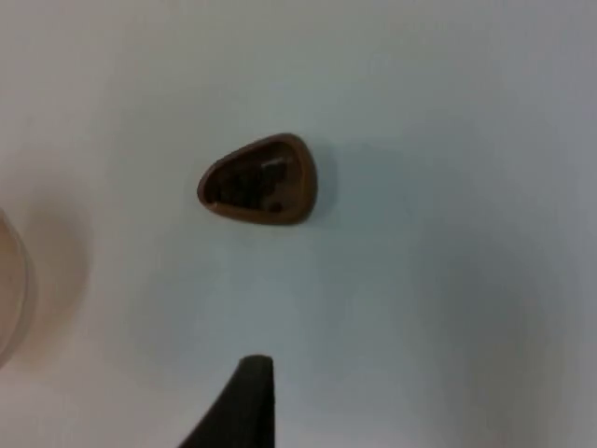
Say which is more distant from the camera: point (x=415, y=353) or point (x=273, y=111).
Point (x=273, y=111).
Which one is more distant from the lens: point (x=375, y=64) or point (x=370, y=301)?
Point (x=375, y=64).
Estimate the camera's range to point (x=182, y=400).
41.8 cm.
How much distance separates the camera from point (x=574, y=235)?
40.4 cm.
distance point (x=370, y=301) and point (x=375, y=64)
20.5 cm.
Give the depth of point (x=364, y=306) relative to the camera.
41.5 cm.
